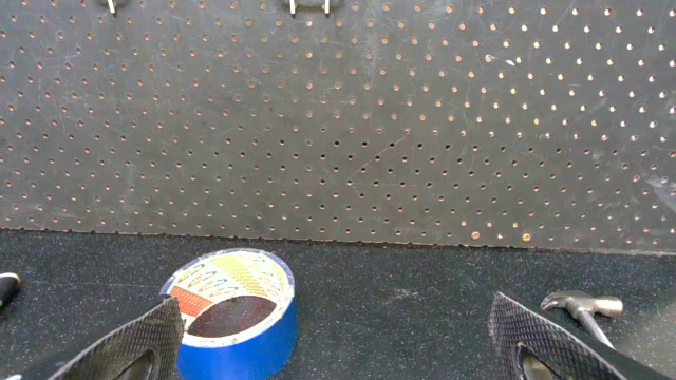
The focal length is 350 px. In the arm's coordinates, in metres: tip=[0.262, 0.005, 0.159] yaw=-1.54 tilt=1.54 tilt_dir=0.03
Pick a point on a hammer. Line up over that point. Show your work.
Hammer: at (580, 309)
Where the gripper would land: below the image
Gap right in the image ~ 0.186 m
Gap up in the image ~ 0.113 m
Image right, in the arm's axes = (cos(yaw), sin(yaw)) = (cos(-1.54), sin(-1.54)) = (0.031, -1.000)
Image up, in the arm's axes = (-sin(yaw), cos(yaw)) = (1.000, 0.031)
Move = gap right * image right + gap up * image up = 0.186 * (0.031, -1.000) + 0.113 * (1.000, 0.031) = (0.119, -0.182) m
Target = tip + move = (0.262, 0.005) + (0.119, -0.182) = (0.381, -0.177) m
Length of the move = sqrt(0.119**2 + (-0.182)**2) = 0.217 m
Lined up before moving (within 0.02 m)? 0.217 >= 0.02, so no
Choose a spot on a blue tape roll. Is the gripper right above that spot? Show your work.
Blue tape roll: at (235, 310)
Where the gripper would land: below the image
Gap right in the image ~ -0.083 m
Gap up in the image ~ 0.125 m
Image right, in the arm's axes = (cos(yaw), sin(yaw)) = (cos(-1.54), sin(-1.54)) = (0.031, -1.000)
Image up, in the arm's axes = (-sin(yaw), cos(yaw)) = (1.000, 0.031)
Move = gap right * image right + gap up * image up = -0.083 * (0.031, -1.000) + 0.125 * (1.000, 0.031) = (0.122, 0.087) m
Target = tip + move = (0.262, 0.005) + (0.122, 0.087) = (0.384, 0.092) m
Length of the move = sqrt(0.122**2 + 0.087**2) = 0.150 m
Lined up (within 0.02 m)? 0.150 >= 0.02, so no
